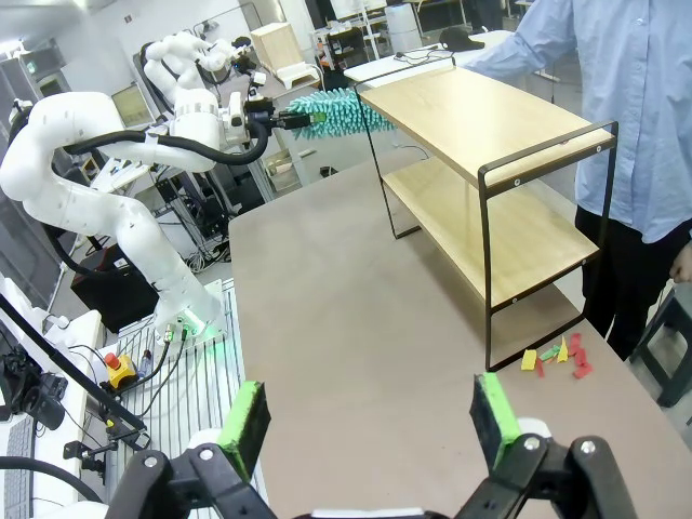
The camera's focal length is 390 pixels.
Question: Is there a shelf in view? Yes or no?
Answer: Yes

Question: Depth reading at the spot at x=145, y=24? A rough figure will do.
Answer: About 4299 mm

